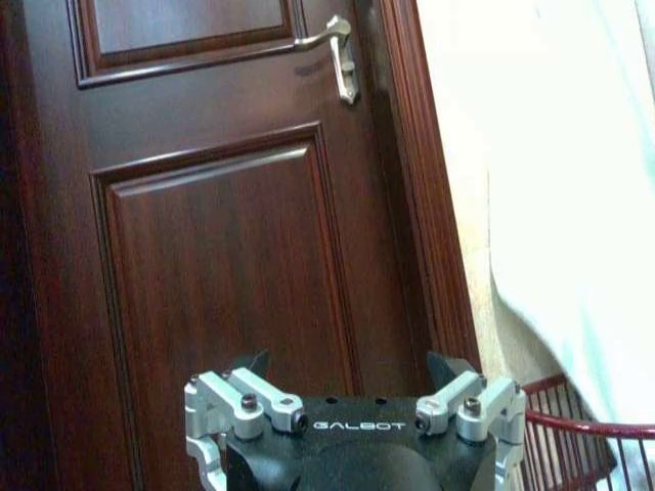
Does the spot at [296, 49] lie farther from the camera than the spot at [425, 190]? Return a boolean.
Answer:
true
Need depth of the towel located at [583, 206] from the camera.
Answer:
Maybe 25.3 in.
What depth does the camera see the spot at [488, 198] at?
Answer:
Roughly 24.2 in from the viewpoint.
Please report the distance between the lens and the spot at [260, 157].
Answer:
About 26.0 in from the camera.
